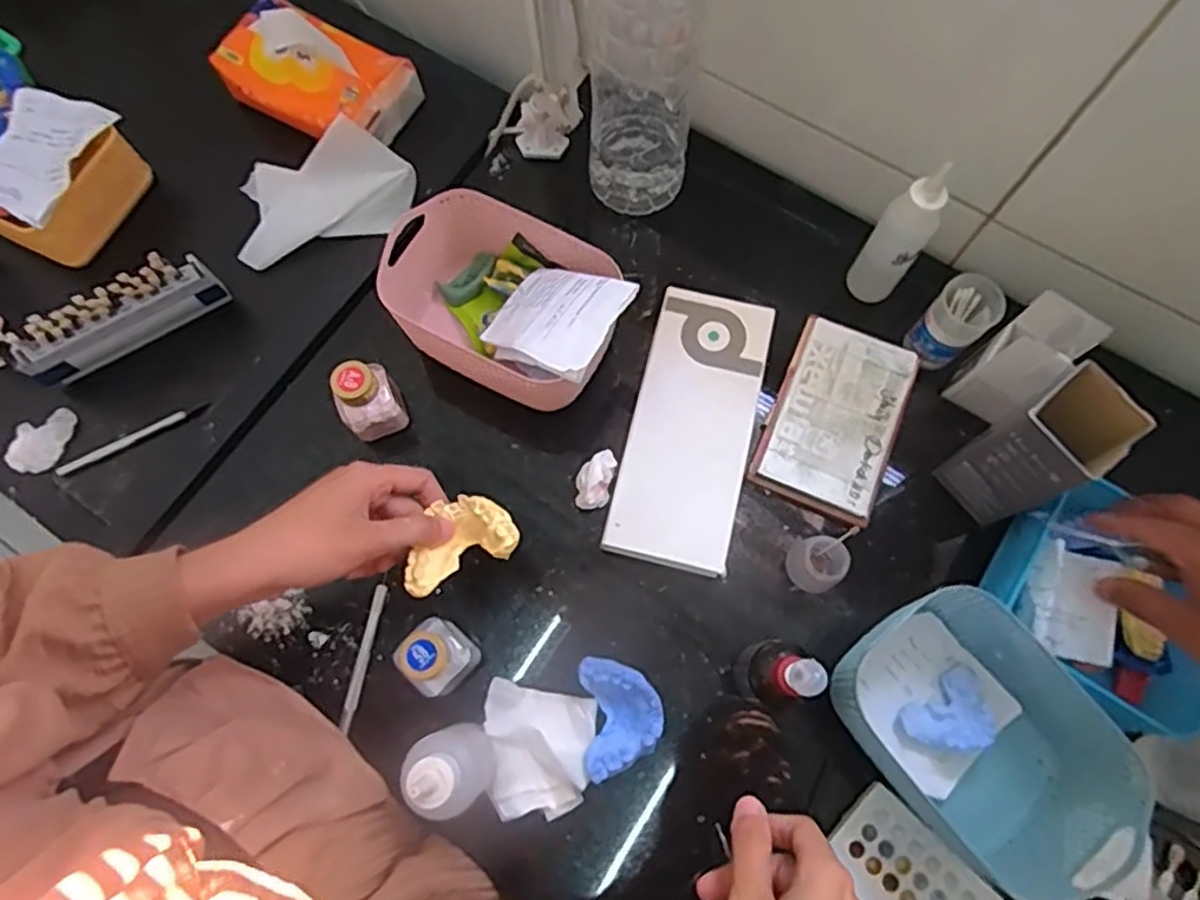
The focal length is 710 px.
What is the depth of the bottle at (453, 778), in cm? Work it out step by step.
Edges: (447, 726), (447, 820)
Real size ~ 5.7 cm
Size in the image = 820 - 726 = 94 px
Depth = focal length * real size / size in the image = 710 * 5.7 / 94 = 43.1 cm
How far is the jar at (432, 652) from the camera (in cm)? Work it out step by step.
Edges: (461, 630), (410, 683)
Real size ~ 4.9 cm
Size in the image = sqrt((461 - 410)**2 + (683 - 630)**2) = 74 px
Depth = focal length * real size / size in the image = 710 * 4.9 / 74 = 47.0 cm
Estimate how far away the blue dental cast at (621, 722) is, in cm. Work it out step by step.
Edges: (588, 656), (597, 784)
Real size ~ 8.8 cm
Size in the image = sqrt((597 - 588)**2 + (784 - 656)**2) = 128 px
Depth = focal length * real size / size in the image = 710 * 8.8 / 128 = 48.8 cm
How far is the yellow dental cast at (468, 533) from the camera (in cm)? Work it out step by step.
Edges: (403, 583), (519, 530)
Real size ~ 7.9 cm
Size in the image = sqrt((519 - 403)**2 + (583 - 530)**2) = 128 px
Depth = focal length * real size / size in the image = 710 * 7.9 / 128 = 43.8 cm
